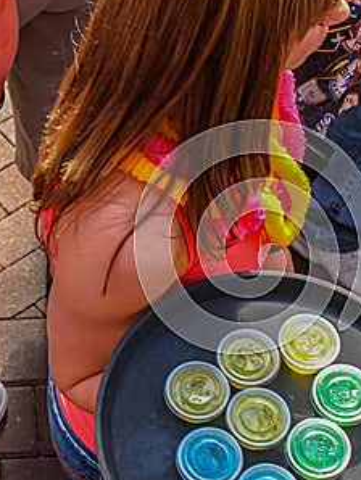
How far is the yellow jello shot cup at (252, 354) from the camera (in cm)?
168.0
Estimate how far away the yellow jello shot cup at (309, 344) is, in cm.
170.6
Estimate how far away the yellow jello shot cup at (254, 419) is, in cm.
164.4
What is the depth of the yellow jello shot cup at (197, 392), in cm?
164.6
